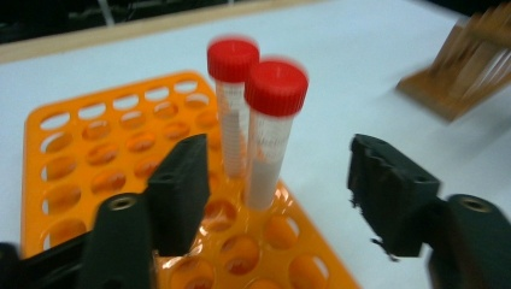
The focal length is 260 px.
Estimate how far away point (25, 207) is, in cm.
13.0
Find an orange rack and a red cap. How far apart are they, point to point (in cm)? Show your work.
Orange rack: at (101, 135), depth ≈ 17.6 cm
Red cap: at (277, 81), depth ≈ 8.3 cm
Offset in the image plane ≈ 11.2 cm
Depth offset = 17.6 - 8.3 = 9.3 cm
Straight-line distance = √(offset in the image plane² + depth offset²) = √(11.2² + 9.3²) = 14.6 cm
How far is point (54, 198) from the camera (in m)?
0.14
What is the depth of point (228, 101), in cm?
11.0
